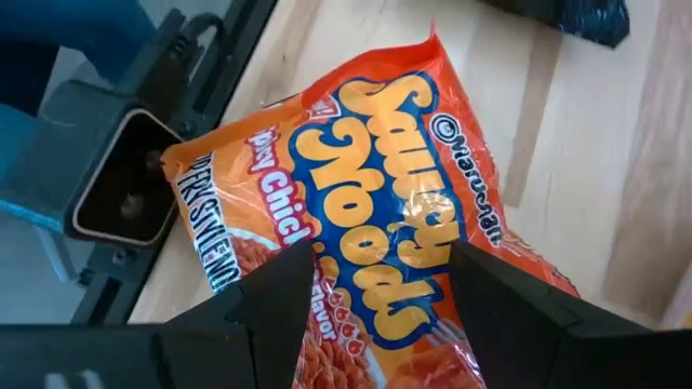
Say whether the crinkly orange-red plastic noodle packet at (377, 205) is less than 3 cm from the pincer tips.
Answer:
Yes.
